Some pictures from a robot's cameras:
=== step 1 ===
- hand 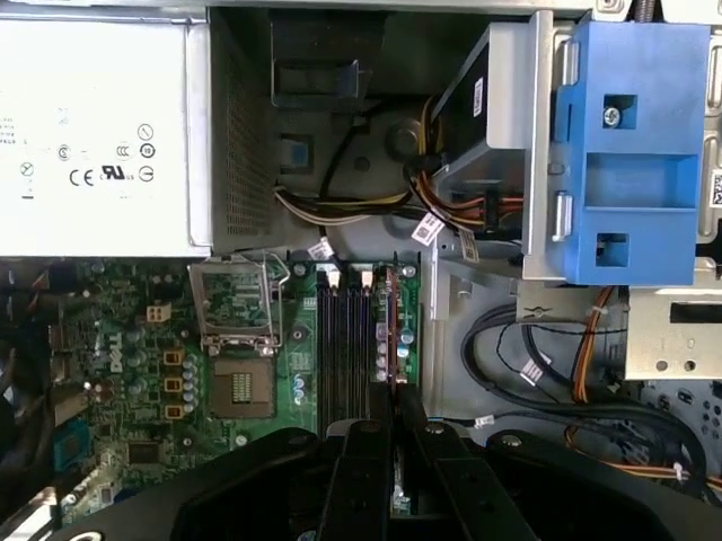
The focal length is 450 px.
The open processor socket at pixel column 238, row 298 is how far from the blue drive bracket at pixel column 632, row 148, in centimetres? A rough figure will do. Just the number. 23
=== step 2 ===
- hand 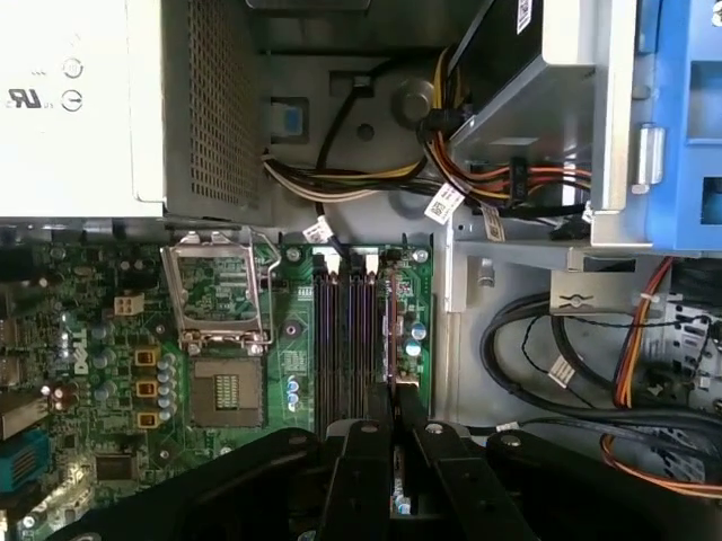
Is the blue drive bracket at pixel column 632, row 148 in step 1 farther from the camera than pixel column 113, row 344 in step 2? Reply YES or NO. NO
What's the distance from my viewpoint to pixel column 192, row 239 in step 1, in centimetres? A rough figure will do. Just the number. 15
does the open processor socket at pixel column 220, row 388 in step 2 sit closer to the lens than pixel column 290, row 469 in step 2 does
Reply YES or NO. NO
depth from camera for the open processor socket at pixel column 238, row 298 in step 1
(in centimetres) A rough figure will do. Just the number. 30
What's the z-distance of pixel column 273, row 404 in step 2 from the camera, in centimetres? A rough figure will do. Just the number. 26
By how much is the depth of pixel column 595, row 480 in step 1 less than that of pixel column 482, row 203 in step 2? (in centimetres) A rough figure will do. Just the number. 14
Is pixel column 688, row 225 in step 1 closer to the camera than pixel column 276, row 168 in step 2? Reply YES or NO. YES
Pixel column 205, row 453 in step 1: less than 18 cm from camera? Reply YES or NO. NO
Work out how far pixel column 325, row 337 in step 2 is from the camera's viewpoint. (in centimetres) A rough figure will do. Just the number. 25
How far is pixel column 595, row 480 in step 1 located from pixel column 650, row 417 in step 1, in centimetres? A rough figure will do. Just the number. 22
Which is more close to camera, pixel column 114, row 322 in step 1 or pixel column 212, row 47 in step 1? pixel column 212, row 47 in step 1
